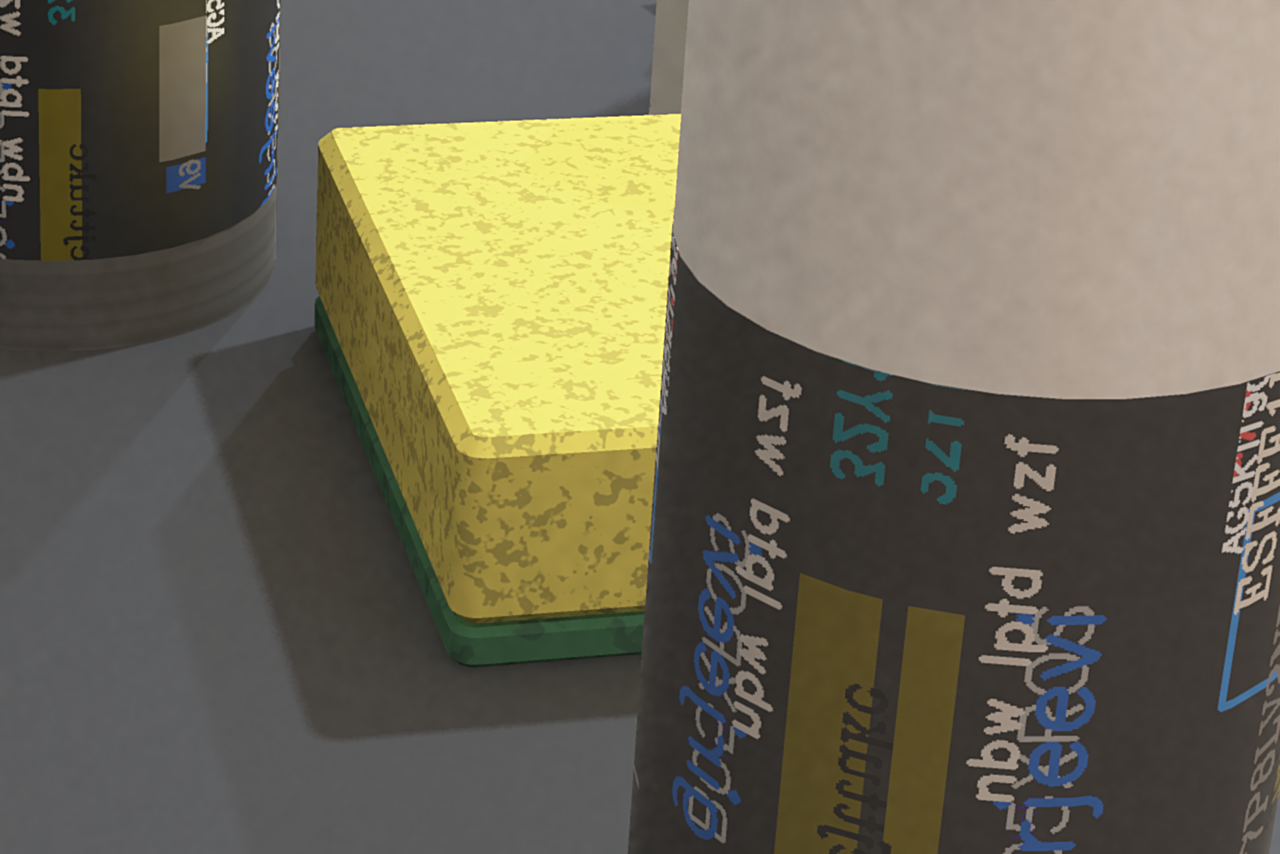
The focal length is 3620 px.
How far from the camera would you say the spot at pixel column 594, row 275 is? 50.3 cm.
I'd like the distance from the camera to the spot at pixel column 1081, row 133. 27.9 cm.
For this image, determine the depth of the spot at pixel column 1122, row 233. 28.3 cm.
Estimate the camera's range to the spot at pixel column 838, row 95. 28.5 cm.
